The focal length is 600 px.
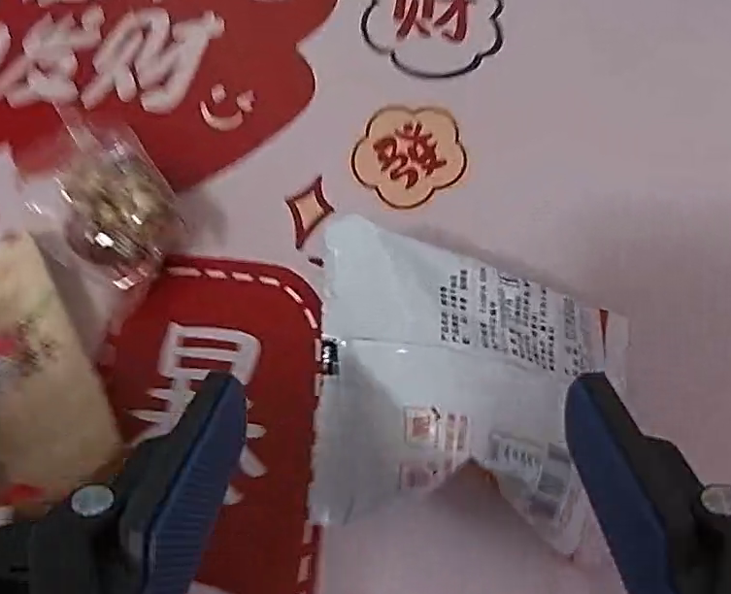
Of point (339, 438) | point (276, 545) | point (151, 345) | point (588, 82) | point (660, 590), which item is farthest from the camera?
point (588, 82)

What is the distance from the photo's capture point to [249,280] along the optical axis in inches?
9.09

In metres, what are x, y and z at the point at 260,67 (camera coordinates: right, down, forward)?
(-0.054, -0.114, 0.280)

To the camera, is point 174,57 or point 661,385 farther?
point 174,57

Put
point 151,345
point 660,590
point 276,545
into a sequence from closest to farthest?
point 660,590 → point 276,545 → point 151,345

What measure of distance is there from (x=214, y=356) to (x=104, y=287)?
0.059 m

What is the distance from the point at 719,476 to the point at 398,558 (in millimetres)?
122

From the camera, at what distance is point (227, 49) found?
0.287 metres

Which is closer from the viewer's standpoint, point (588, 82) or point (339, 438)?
point (339, 438)

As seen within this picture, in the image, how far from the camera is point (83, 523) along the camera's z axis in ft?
0.252

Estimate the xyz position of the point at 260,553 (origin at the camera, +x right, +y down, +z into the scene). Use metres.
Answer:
(-0.036, 0.088, 0.188)

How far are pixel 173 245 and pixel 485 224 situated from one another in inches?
5.09

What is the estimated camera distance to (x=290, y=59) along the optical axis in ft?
0.924

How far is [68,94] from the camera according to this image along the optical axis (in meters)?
0.281

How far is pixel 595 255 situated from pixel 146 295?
183 millimetres

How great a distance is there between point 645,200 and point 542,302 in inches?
3.98

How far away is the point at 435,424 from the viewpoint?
152mm

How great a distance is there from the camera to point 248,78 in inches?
10.93

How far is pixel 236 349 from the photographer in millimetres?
219

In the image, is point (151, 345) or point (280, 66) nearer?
point (151, 345)

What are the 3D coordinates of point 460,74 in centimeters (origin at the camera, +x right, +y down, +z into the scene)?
(4.6, -10.8, 27.3)

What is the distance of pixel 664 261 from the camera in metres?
0.226

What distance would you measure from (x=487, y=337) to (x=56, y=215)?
202 millimetres
